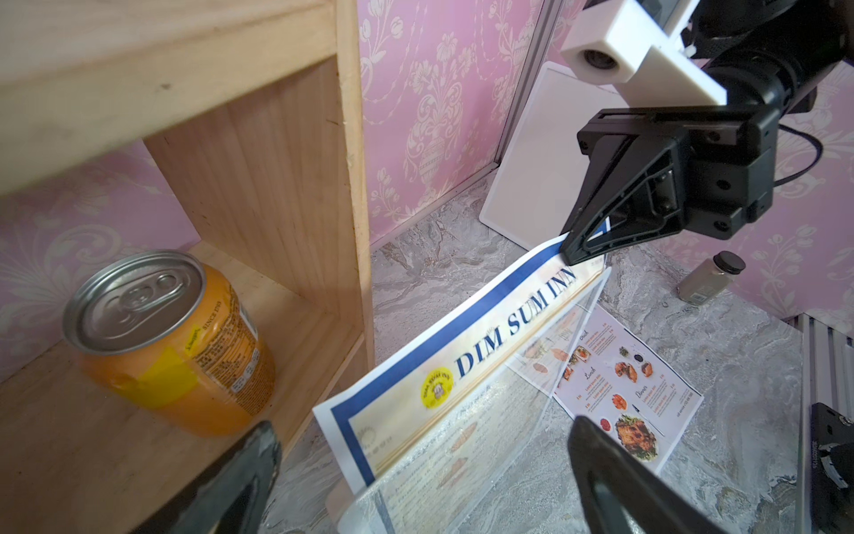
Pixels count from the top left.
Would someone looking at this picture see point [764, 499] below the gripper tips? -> yes
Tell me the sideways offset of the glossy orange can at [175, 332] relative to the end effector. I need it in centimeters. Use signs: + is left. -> 10.9
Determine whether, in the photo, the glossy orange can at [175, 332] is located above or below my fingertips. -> above
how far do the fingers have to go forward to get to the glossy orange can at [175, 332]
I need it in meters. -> 0.042
